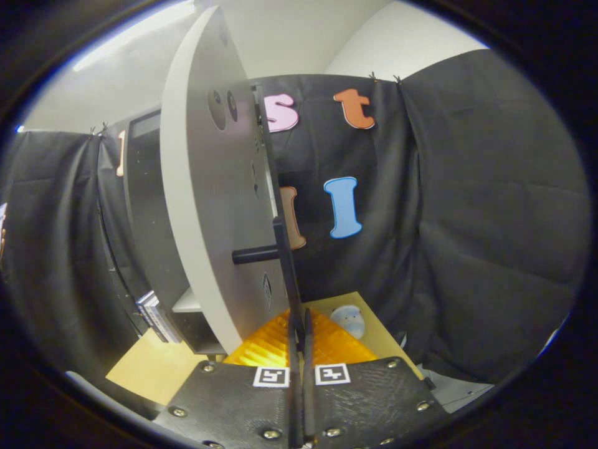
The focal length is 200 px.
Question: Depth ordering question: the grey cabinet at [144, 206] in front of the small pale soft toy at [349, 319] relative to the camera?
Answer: Yes

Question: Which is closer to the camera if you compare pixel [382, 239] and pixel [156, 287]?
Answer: Pixel [156, 287]

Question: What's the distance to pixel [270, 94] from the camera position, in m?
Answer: Roughly 0.709 m

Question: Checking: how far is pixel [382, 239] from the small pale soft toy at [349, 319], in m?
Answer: Roughly 0.435 m

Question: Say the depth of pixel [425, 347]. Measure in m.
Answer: Roughly 0.803 m

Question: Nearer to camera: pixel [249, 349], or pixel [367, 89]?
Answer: Pixel [249, 349]

